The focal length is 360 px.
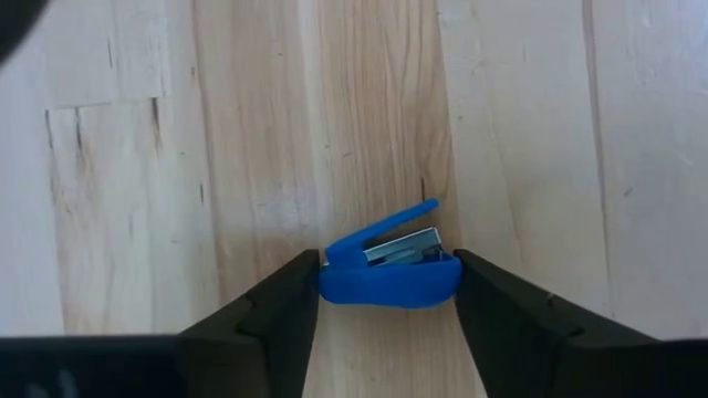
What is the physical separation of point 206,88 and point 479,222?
0.096 metres

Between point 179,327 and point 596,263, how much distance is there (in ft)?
0.437

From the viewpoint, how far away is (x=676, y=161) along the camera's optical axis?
0.107 m

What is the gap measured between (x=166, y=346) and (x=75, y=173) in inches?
4.43

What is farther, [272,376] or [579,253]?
[579,253]

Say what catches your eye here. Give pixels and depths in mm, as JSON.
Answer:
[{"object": "small blue stapler", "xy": [387, 271], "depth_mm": 98}]

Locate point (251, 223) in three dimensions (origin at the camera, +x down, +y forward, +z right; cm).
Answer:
(0.7, 11.4, -3.3)

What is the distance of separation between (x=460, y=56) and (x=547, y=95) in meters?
0.029

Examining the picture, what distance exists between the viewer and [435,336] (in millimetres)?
112

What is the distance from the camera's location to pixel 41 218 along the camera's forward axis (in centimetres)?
11.7

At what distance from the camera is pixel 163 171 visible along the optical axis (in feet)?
0.377

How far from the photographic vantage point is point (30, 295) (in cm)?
11.8

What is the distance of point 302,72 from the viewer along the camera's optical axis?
0.112 metres

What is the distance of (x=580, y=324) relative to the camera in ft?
0.206

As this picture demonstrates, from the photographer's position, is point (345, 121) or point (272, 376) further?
point (345, 121)

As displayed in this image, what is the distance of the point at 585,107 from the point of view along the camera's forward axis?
0.108m

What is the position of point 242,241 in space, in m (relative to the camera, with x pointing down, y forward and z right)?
(0.012, 0.114, -0.036)

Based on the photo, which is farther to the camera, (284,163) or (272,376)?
(284,163)
